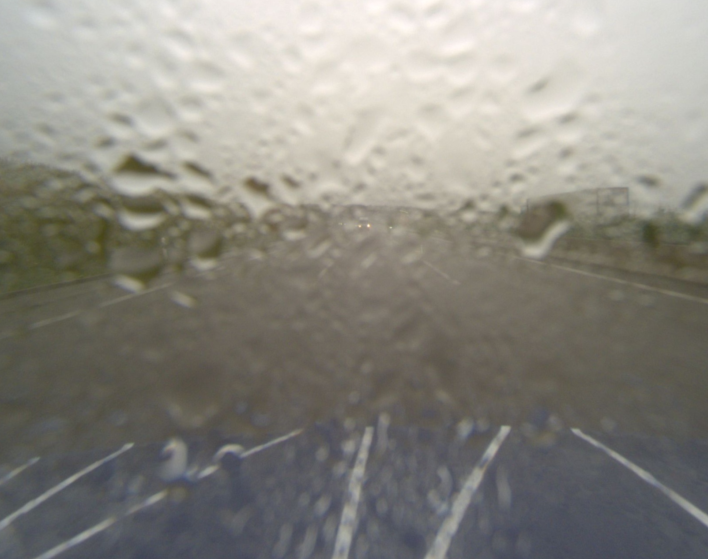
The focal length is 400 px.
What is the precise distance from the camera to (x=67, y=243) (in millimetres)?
17244

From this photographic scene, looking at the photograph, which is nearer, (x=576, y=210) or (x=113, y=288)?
(x=113, y=288)

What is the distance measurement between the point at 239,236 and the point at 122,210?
42.6 ft

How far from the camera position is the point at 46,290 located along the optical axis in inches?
441

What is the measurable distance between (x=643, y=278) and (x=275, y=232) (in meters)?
46.2

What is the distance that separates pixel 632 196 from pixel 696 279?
25454mm

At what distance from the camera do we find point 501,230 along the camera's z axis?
76.4 ft

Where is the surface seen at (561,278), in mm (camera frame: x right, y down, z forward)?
(5532, -50, 10538)

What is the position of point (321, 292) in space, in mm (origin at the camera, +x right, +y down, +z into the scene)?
(-754, 276, 9808)

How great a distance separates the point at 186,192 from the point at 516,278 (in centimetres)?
5590

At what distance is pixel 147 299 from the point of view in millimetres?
9689

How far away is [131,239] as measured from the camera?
849 inches

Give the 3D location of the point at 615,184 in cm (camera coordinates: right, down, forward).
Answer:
(1969, -720, 2866)

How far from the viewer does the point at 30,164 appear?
30.5 m

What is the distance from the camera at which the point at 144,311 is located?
27.4ft

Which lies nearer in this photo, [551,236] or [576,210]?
[551,236]

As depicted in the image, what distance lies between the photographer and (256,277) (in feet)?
42.5

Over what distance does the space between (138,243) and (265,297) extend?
1566 cm

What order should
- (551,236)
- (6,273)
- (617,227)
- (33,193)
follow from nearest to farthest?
(617,227) → (6,273) → (551,236) → (33,193)

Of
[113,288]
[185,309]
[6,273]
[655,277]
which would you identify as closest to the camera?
[185,309]

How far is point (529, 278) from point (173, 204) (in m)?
30.5

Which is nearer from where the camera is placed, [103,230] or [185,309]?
[185,309]

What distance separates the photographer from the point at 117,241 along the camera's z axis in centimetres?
2029
